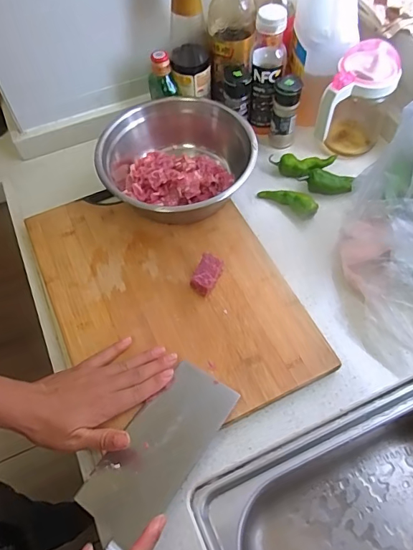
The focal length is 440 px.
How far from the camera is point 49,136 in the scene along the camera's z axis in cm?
70.7

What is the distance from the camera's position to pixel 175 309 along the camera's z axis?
1.798 ft

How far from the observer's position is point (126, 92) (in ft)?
2.359

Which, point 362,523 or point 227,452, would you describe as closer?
point 227,452

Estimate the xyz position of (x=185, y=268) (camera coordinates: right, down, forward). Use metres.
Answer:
(-0.028, -0.009, 0.575)

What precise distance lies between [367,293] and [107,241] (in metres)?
0.342

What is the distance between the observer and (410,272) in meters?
0.514

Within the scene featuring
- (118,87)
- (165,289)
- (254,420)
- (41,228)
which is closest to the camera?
(254,420)

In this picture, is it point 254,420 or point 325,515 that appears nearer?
point 254,420

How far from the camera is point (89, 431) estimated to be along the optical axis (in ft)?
1.407

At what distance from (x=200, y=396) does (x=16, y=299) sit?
63.4 centimetres

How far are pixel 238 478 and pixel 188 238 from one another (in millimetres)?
304

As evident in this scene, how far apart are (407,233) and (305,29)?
13.87 inches

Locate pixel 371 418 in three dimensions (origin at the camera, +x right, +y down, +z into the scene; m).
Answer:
(0.191, 0.166, 0.511)

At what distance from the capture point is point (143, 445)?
1.484 feet

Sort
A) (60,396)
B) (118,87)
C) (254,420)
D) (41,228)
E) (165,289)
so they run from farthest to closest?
1. (118,87)
2. (41,228)
3. (165,289)
4. (254,420)
5. (60,396)

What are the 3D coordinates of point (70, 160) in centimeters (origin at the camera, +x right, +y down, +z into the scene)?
(-22.5, -19.0, 73.0)

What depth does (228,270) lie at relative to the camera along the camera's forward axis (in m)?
0.570

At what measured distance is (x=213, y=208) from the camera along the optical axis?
0.616m

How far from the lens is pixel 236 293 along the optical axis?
1.819 ft

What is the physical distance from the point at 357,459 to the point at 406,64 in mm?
580

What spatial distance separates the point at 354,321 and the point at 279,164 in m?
0.263

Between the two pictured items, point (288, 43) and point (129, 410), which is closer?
point (129, 410)
